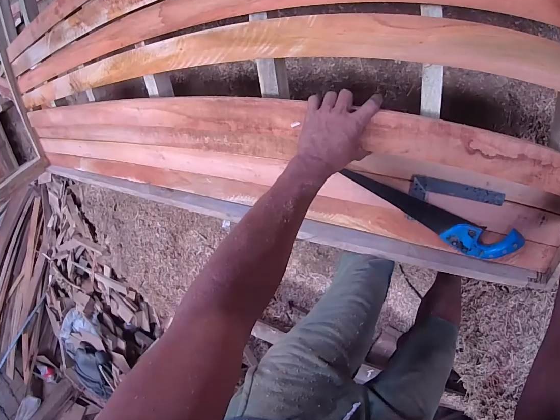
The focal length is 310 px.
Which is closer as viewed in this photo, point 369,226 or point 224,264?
point 224,264

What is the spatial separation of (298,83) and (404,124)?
51.8 centimetres

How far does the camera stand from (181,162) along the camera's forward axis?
30.50 inches

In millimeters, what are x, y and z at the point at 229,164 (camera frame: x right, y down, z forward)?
(-115, -104, 709)

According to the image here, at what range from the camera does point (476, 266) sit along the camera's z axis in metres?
0.57

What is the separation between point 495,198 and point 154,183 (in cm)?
87.2

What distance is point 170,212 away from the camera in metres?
1.37

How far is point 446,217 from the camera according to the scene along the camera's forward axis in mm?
542

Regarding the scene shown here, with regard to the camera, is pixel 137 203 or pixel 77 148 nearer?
pixel 77 148

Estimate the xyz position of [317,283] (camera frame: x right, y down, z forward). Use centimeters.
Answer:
(16.0, 30.2, 126.3)

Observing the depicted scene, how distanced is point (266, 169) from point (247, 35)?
0.954 ft

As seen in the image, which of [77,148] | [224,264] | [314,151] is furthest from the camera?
[77,148]

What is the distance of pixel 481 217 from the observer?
1.670ft

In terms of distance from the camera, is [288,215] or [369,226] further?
[369,226]

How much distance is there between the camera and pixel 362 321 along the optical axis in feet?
1.77

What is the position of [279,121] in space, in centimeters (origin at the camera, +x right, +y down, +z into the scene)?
(0.0, -15.9, 54.7)

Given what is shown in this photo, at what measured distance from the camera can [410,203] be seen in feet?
1.88

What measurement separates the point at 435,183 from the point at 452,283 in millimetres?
367

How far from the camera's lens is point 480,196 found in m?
0.49

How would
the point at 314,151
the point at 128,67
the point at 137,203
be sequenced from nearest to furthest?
1. the point at 314,151
2. the point at 128,67
3. the point at 137,203

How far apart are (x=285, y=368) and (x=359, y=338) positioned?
0.490 ft

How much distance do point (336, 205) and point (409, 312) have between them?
0.75 meters

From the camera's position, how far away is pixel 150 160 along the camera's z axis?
2.703ft
